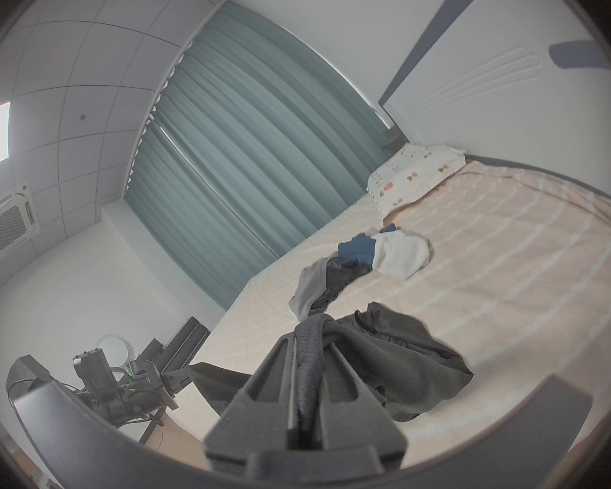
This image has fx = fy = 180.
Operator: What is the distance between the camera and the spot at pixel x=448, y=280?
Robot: 0.32m.
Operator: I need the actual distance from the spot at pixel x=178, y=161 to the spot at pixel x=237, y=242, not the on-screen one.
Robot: 1.24m.
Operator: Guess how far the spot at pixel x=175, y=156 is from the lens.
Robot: 1.72m.
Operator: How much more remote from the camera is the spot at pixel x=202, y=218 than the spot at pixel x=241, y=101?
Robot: 0.70m.
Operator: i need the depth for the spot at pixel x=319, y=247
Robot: 1.11m.
